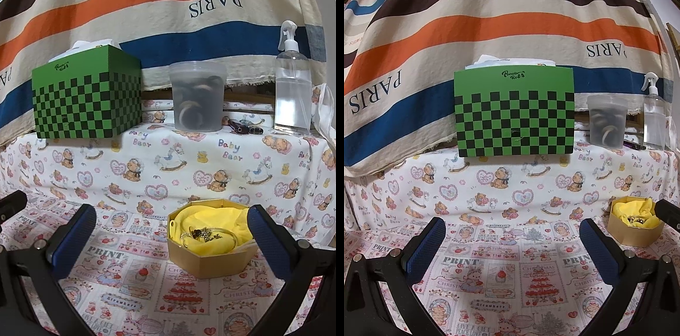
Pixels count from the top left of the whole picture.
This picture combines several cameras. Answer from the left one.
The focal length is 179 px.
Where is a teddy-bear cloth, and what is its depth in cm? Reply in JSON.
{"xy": [174, 167], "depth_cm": 26.3}
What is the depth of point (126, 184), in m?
0.279
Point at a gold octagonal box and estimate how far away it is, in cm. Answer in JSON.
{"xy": [208, 263], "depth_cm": 15.7}
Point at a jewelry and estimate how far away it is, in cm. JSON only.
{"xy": [204, 233], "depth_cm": 22.5}
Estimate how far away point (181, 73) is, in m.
0.236
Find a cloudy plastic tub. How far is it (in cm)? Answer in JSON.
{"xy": [197, 97], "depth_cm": 24.6}
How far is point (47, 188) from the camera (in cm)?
32.5
